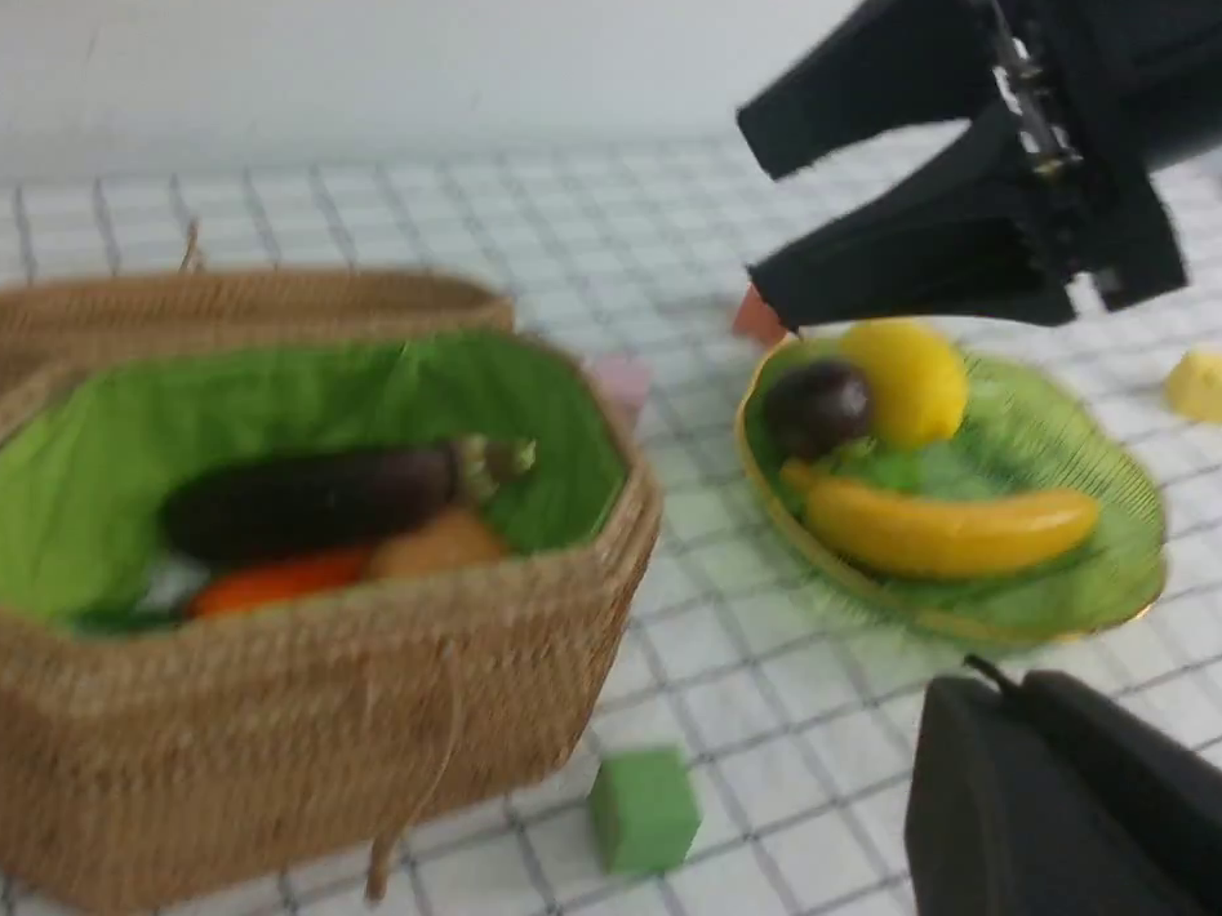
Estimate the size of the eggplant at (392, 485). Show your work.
Actual size ≈ 16.8 cm
Endpoints: (161, 530), (533, 459)
Apparent size = √((533 − 161)² + (530 − 459)²) = 379 px
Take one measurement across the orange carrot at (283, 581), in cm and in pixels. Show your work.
Actual size ≈ 7.8 cm
Endpoints: (191, 601), (367, 563)
Apparent size = √((367 − 191)² + (601 − 563)²) = 180 px
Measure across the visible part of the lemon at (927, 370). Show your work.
Actual size ≈ 5.8 cm
Endpoints: (872, 394), (960, 357)
Apparent size = √((960 − 872)² + (394 − 357)²) = 95 px
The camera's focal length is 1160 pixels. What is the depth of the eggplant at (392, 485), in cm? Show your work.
Depth = focal length × actual size / apparent size = 1160 × 16.8 / 379 = 51.4 cm
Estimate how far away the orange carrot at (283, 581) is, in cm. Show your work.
Depth = focal length × actual size / apparent size = 1160 × 7.8 / 180 = 50.3 cm
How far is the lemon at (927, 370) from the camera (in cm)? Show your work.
Depth = focal length × actual size / apparent size = 1160 × 5.8 / 95 = 70.8 cm
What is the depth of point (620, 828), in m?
0.47
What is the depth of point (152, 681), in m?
0.38
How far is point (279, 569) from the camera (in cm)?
52.3
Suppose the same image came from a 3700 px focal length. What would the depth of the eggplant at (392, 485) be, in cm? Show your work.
Depth = focal length × actual size / apparent size = 3700 × 16.8 / 379 = 164.0 cm
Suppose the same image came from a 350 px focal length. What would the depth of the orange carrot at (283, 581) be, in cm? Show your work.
Depth = focal length × actual size / apparent size = 350 × 7.8 / 180 = 15.2 cm
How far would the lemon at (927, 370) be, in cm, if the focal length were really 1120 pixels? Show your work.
Depth = focal length × actual size / apparent size = 1120 × 5.8 / 95 = 68.4 cm
